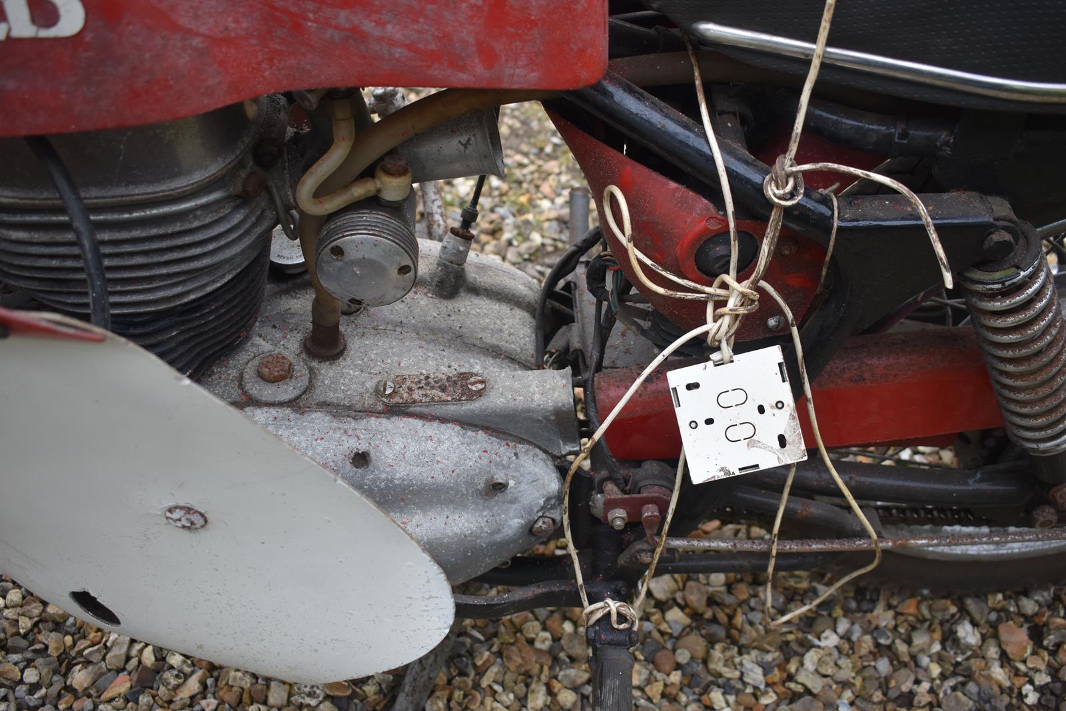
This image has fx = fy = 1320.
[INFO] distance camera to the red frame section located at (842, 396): 105.9cm
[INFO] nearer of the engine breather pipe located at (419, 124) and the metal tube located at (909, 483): The engine breather pipe
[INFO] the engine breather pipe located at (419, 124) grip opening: 2.2cm
